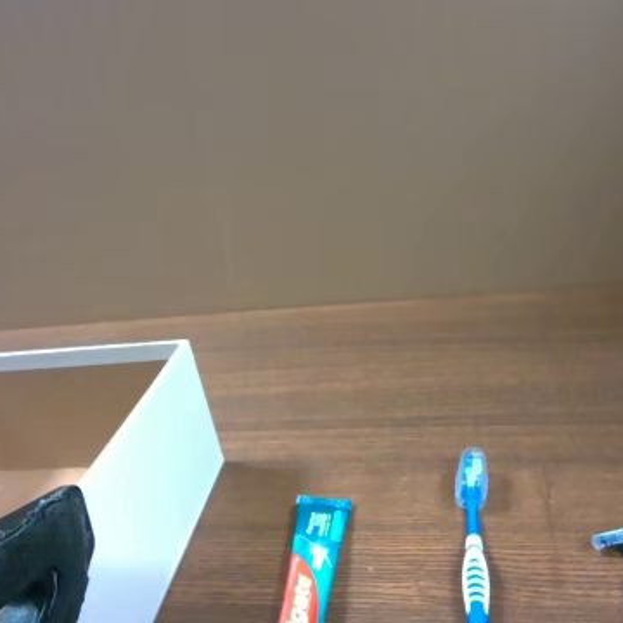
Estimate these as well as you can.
If the gripper were lined up over the blue razor at (608, 544) but meant to reach the toothpaste tube at (314, 558), which way should it shift in the image, left or right?
Answer: Left.
Pulling the blue toothbrush at (471, 540) toward the side edge of the photo it's farthest from: right or left?
Answer: Left.
Suppose the image is cut down the middle and the two halves trade places. Would the blue razor at (608, 544) then sit in the right-hand half?
Answer: No.
Starting above the blue toothbrush at (471, 540), does the gripper need to move left in the image to reach the toothpaste tube at (314, 558)?
Answer: Yes.
